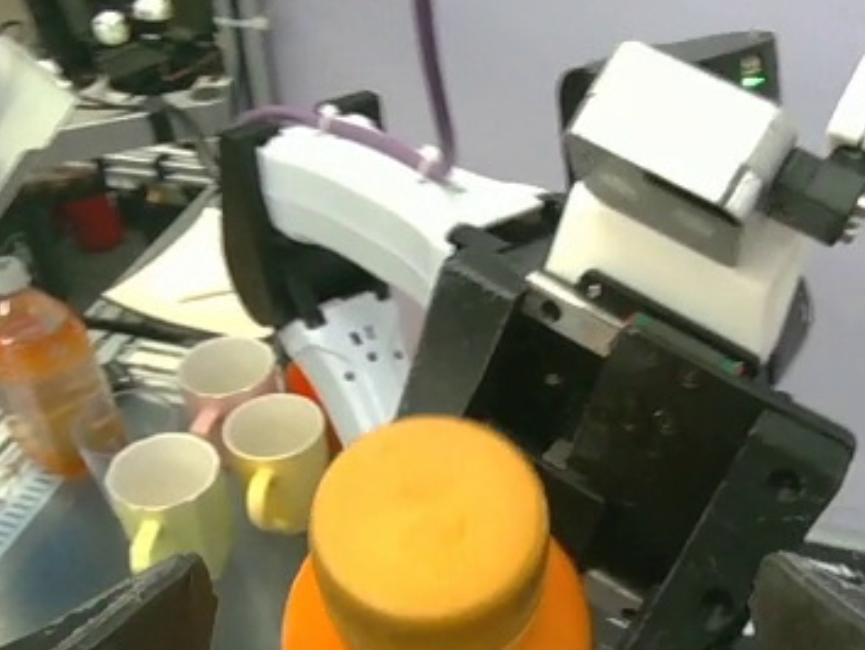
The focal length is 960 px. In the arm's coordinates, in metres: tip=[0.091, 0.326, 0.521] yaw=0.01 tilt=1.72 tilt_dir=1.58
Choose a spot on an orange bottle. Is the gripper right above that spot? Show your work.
Orange bottle: pixel (436, 639)
Spot straight below the gripper: (474, 569)
Error right in the picture ≈ -0.006 m
Error up in the picture ≈ -0.008 m
Picture right, in the arm's axes = (cos(yaw), sin(yaw)) = (cos(0.01), sin(0.01)) = (1.000, 0.010)
Picture up, in the arm's axes = (-sin(yaw), cos(yaw)) = (-0.010, 1.000)
Move = error right × picture right + error up × picture up = -0.006 × (1.000, 0.010) + (-0.008) × (-0.010, 1.000) = (-0.006, -0.008) m
Target = tip + move = (0.091, 0.326) + (-0.006, -0.008) = (0.085, 0.318) m
Distance to move = √((-0.006)² + (-0.008)²) = 0.010 m
Lined up (within 0.02 m)? 0.010 < 0.02, so yes
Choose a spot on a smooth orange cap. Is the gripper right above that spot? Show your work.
Smooth orange cap: pixel (431, 511)
Spot straight below the gripper: (474, 569)
Error right in the picture ≈ -0.007 m
Error up in the picture ≈ 0.008 m
Picture right, in the arm's axes = (cos(yaw), sin(yaw)) = (cos(0.01), sin(0.01)) = (1.000, 0.010)
Picture up, in the arm's axes = (-sin(yaw), cos(yaw)) = (-0.010, 1.000)
Move = error right × picture right + error up × picture up = -0.007 × (1.000, 0.010) + 0.008 × (-0.010, 1.000) = (-0.007, 0.008) m
Target = tip + move = (0.091, 0.326) + (-0.007, 0.008) = (0.084, 0.334) m
Distance to move = √((-0.007)² + 0.008²) = 0.011 m
Lined up (within 0.02 m)? 0.011 < 0.02, so yes
